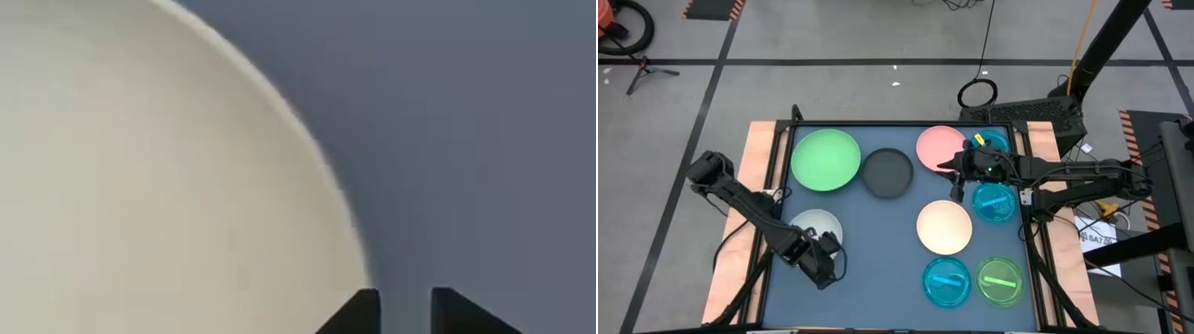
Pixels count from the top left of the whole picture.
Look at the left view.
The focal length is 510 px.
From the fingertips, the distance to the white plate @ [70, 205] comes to 3.9 inches.
